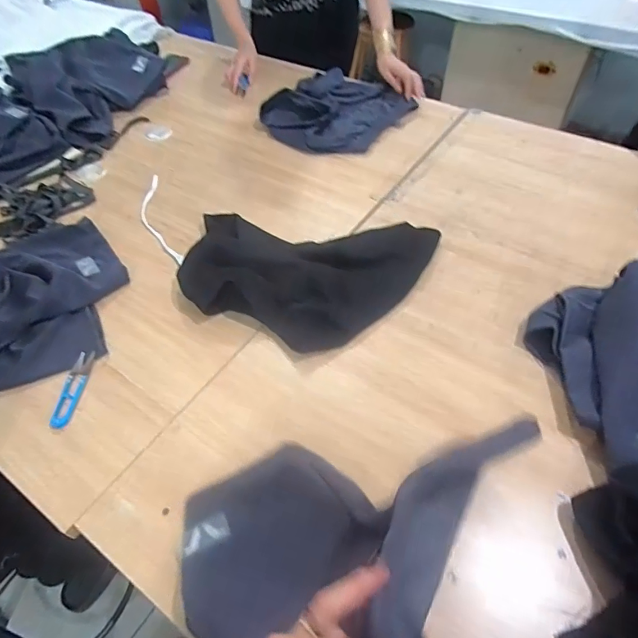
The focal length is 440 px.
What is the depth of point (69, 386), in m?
0.624
